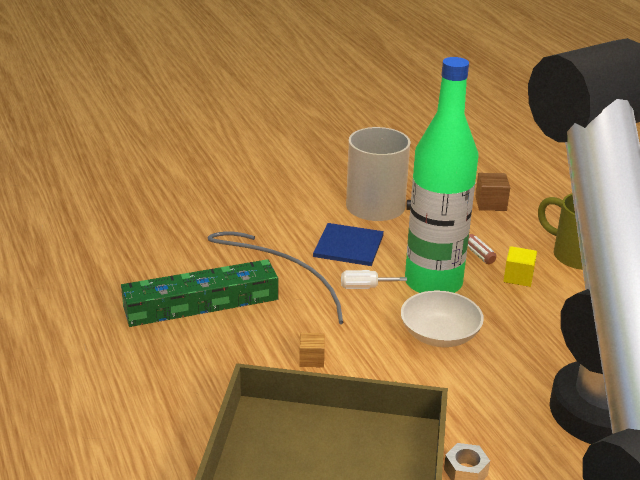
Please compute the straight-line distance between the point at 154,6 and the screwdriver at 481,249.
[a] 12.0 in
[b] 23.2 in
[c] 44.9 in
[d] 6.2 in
c
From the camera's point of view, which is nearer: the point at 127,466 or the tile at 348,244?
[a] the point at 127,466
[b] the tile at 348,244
a
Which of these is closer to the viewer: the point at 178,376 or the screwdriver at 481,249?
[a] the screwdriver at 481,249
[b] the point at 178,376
b
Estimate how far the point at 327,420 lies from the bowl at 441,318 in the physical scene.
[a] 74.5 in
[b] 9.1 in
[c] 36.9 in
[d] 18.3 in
b
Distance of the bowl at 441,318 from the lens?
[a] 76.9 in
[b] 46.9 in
b
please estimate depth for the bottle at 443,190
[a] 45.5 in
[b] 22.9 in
a
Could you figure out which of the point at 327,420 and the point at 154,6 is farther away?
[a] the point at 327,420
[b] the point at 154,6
b
